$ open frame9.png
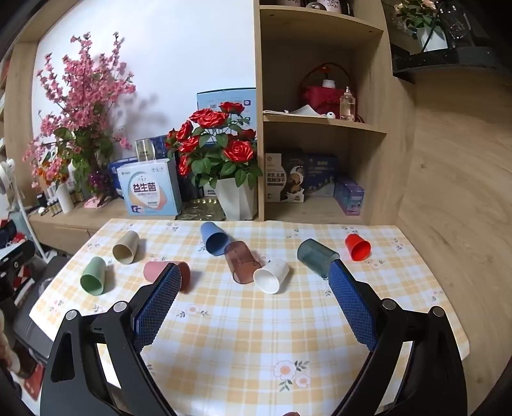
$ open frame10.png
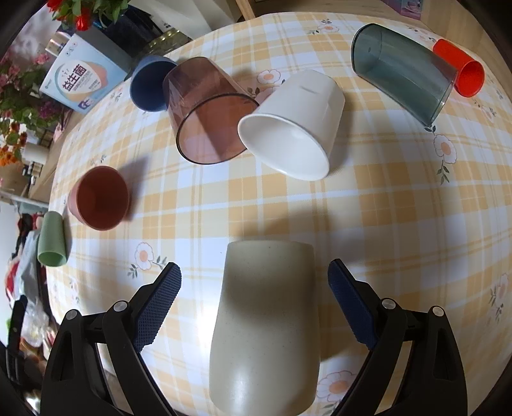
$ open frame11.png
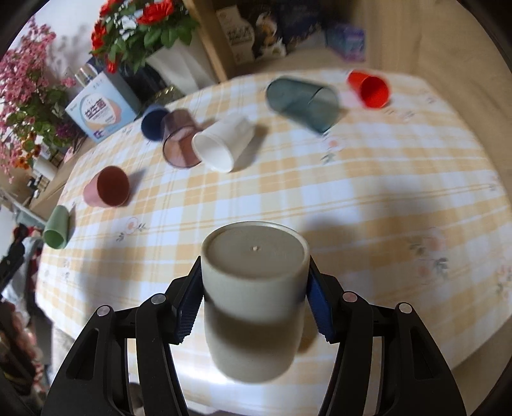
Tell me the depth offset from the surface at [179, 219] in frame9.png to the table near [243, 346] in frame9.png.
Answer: -459 millimeters
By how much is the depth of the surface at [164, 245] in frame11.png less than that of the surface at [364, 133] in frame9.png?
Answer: 413 millimeters
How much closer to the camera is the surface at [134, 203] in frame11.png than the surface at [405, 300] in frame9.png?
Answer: 49 millimeters
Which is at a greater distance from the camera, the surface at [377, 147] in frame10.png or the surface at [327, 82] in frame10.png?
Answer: The surface at [377, 147] in frame10.png
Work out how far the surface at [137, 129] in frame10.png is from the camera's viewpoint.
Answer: 230 millimeters
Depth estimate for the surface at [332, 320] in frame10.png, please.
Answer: 122 millimeters
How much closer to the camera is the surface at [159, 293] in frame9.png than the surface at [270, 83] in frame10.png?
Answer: 94 millimeters
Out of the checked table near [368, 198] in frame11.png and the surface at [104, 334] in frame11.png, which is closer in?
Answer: The surface at [104, 334] in frame11.png
